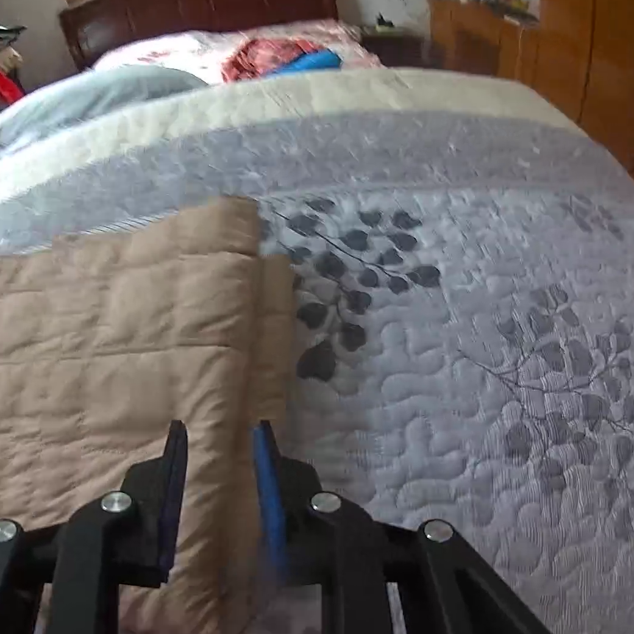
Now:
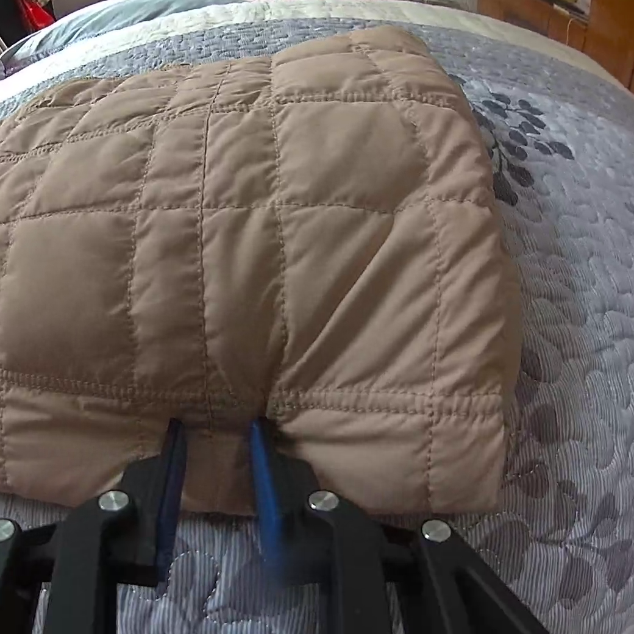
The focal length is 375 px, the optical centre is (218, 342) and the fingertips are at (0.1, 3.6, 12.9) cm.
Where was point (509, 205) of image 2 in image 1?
[322, 382]
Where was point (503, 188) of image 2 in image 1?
[325, 360]
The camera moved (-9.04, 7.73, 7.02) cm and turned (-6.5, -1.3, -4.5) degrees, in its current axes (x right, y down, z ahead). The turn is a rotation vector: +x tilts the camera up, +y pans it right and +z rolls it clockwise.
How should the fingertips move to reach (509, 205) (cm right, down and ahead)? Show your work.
In image 1: (322, 382)
Lens distortion: too large to triangulate
Estimated depth ~ 14.4 cm
Right of the camera ~ 15.5 cm
Down from the camera ~ -7.3 cm
From the fingertips = (right, down, depth) - fingertips = (15.5, -7.3, 14.4) - (0.1, 3.6, 12.9) = (15.4, -10.9, 1.5) cm
Between the fingers? no
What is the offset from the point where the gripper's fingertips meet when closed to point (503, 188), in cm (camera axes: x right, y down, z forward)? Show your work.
In image 1: (325, 360)
Lens distortion: too large to triangulate
Estimated depth ~ 14.9 cm
Right of the camera ~ 15.8 cm
Down from the camera ~ -8.5 cm
From the fingertips = (right, down, depth) - fingertips = (15.8, -8.5, 14.9) - (0.1, 3.6, 12.9) = (15.7, -12.1, 2.0) cm
Between the fingers? no
